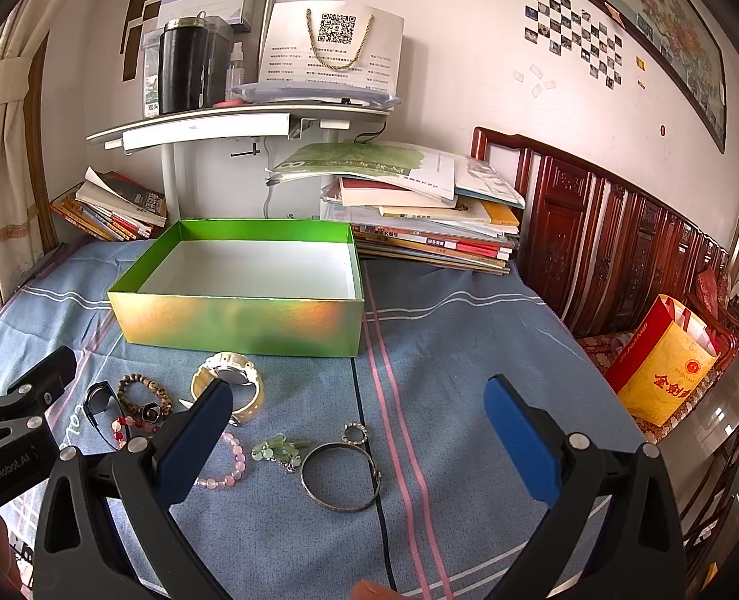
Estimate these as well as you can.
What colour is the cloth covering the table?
The cloth is mostly blue.
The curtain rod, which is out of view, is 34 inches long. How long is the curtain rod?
The curtain rod is 34 inches long.
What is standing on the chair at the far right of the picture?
A yellow and red bag
The empty green box seen at x=240, y=325 and the surface at x=425, y=324: which of them is farther from the lens?
The surface at x=425, y=324
in the picture how much farther away the surface at x=538, y=519 is than the surface at x=532, y=465
Use inches.
4 in
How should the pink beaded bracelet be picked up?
Gently, without stretching or snagging it
